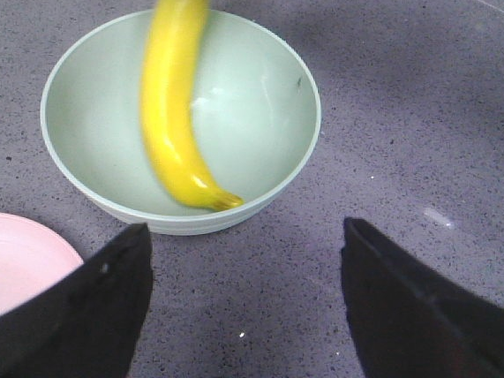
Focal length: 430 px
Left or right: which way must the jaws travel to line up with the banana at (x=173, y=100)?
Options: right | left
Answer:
left
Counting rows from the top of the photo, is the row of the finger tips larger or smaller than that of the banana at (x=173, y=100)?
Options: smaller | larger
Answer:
larger
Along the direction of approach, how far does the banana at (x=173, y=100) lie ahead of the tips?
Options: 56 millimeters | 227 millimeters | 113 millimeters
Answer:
227 millimeters
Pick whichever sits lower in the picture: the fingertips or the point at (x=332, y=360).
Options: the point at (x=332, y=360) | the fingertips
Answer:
the point at (x=332, y=360)
